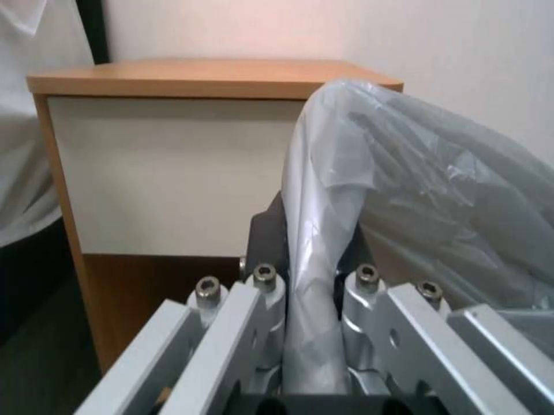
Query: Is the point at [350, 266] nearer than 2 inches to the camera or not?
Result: No
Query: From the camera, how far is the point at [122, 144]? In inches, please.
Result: 11.8
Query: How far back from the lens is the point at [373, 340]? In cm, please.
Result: 9.2
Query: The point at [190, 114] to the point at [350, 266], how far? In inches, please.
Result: 9.0
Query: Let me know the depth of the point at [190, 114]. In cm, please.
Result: 28.5
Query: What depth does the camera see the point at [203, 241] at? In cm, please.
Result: 33.4
